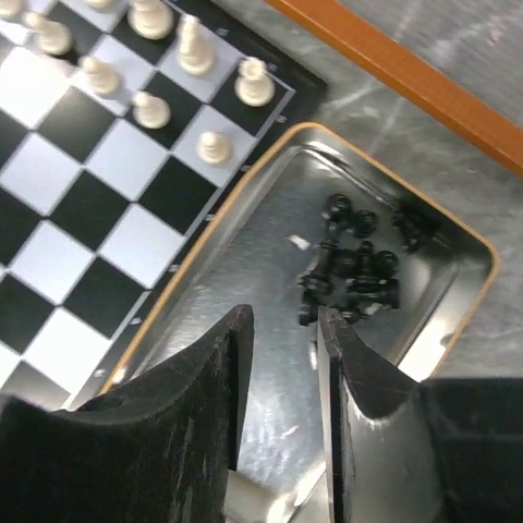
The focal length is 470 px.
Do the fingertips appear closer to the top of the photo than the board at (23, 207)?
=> No.
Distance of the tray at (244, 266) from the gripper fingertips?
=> 11.3 cm.
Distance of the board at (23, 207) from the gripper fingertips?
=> 16.9 cm.
